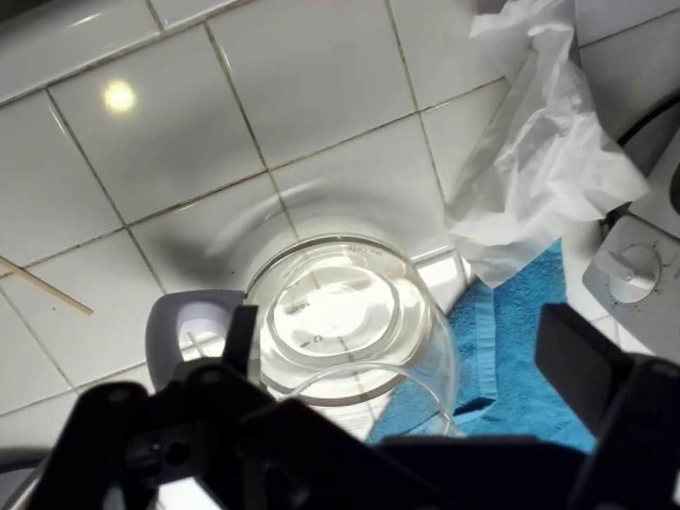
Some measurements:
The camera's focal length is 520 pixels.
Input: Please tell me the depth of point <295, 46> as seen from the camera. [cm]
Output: 33.0 cm
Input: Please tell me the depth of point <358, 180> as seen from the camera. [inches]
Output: 14.7 in
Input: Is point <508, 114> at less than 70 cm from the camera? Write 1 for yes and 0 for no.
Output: 1
